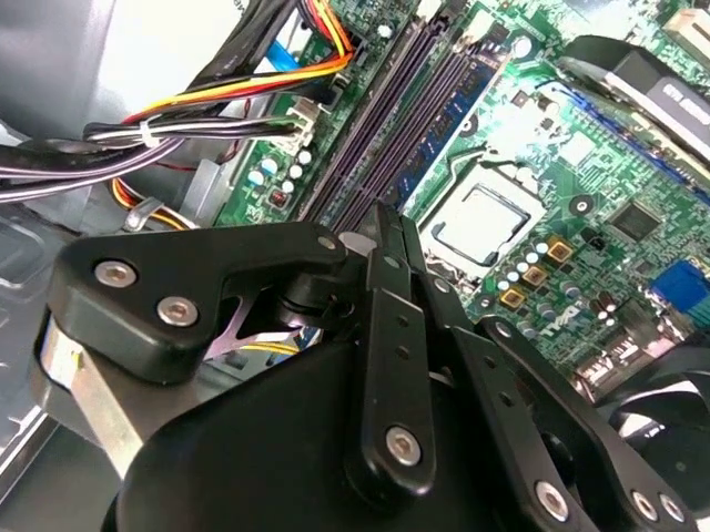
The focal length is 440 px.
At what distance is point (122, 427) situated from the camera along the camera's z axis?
2.64 inches

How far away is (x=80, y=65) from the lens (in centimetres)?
22.1

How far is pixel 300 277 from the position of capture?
0.360 feet

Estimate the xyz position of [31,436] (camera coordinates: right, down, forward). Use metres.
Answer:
(-0.131, 0.071, 0.176)

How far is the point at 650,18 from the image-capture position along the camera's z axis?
178 mm

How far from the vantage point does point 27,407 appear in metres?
0.13

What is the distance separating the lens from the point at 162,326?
7.0cm

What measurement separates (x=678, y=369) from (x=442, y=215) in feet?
0.43

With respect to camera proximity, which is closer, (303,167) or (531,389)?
(531,389)

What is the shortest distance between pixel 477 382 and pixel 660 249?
0.20 meters

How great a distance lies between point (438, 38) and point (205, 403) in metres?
0.17

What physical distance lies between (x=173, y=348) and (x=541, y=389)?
86 millimetres

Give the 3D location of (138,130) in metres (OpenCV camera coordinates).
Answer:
(-0.078, -0.048, 0.158)

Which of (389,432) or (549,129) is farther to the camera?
(549,129)

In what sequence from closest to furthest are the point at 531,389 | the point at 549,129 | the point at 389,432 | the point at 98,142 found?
the point at 389,432 → the point at 531,389 → the point at 98,142 → the point at 549,129

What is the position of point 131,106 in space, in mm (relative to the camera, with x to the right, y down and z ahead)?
(-117, -82, 230)

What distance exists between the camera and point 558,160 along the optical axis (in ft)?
0.70

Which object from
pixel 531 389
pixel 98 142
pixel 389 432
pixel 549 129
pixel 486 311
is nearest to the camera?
pixel 389 432

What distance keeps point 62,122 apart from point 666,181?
316 millimetres

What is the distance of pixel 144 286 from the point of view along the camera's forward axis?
0.08 metres

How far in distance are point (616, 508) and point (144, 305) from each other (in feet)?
0.30

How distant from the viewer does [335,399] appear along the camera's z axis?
0.253ft

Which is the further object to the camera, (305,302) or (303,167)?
(303,167)
